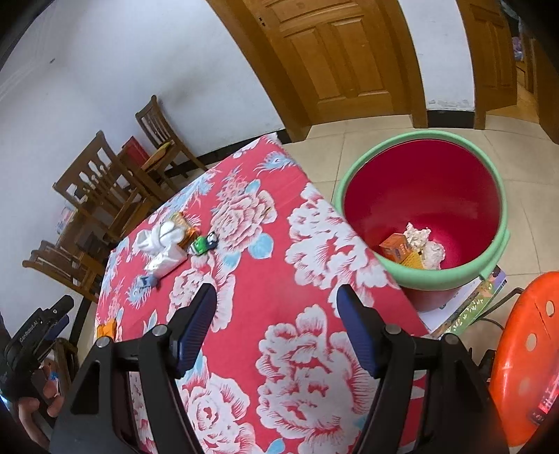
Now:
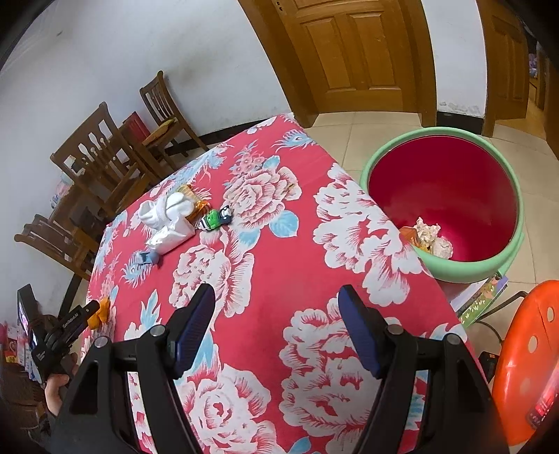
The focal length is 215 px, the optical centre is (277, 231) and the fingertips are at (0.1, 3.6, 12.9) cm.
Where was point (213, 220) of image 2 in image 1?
[200, 245]
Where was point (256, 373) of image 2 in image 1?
[238, 381]
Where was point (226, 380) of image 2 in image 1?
[213, 387]
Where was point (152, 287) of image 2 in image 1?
[152, 308]
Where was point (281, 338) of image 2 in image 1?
[257, 350]
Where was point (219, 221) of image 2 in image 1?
[206, 246]
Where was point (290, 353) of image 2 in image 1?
[265, 363]
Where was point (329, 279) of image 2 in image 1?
[299, 296]
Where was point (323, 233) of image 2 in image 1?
[294, 253]
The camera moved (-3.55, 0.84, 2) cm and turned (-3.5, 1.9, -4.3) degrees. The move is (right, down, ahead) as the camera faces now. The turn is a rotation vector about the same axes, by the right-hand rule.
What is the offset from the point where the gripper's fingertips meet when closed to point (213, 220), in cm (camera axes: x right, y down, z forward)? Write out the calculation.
Match in image 1: (200, 245)
Lens distortion: too large to triangulate
Depth by eye: about 26.0 cm
Right of the camera: about -8.1 cm
Down from the camera: about -1.4 cm
From the fingertips = (right, down, depth) - fingertips = (-8.1, -1.4, 26.0) - (0.1, 3.6, 12.9) = (-8.2, -5.0, 13.1) cm
Between the fingers? no
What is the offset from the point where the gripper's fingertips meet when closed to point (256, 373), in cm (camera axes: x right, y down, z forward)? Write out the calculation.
Match in image 1: (238, 381)
Lens distortion: too large to triangulate
Depth by eye: about 15.0 cm
Right of the camera: about -1.7 cm
Down from the camera: about 11.9 cm
From the fingertips = (right, down, depth) - fingertips = (-1.7, 11.9, 15.0) - (0.1, 3.6, 12.9) = (-1.8, 8.3, 2.1) cm
Between the fingers? no
